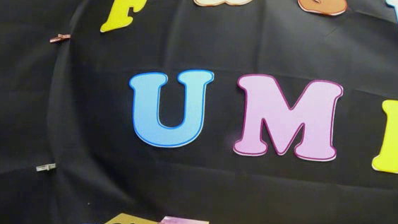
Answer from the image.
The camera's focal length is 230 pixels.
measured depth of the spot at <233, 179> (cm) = 77.3
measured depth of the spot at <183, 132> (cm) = 83.7
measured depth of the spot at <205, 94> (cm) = 81.9
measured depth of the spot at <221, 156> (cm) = 79.0
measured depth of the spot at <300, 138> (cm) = 71.0
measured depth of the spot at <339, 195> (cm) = 64.3
